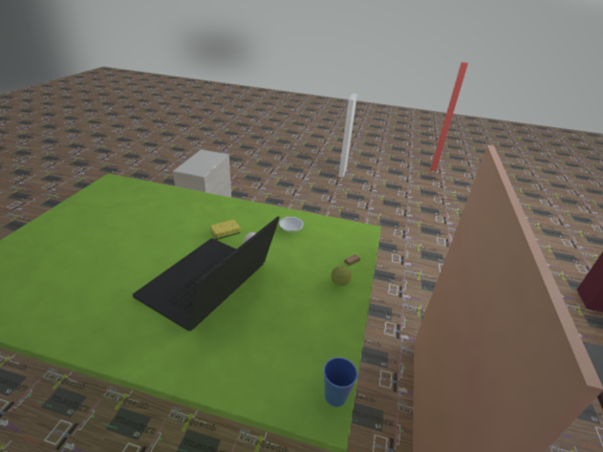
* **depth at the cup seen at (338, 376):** 0.86 meters
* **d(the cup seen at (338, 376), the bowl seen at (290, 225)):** 0.68 meters
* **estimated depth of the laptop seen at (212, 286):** 0.93 meters
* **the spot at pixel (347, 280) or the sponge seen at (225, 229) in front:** the spot at pixel (347, 280)
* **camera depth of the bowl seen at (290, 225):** 1.42 meters
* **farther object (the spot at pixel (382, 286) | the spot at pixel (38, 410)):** the spot at pixel (382, 286)
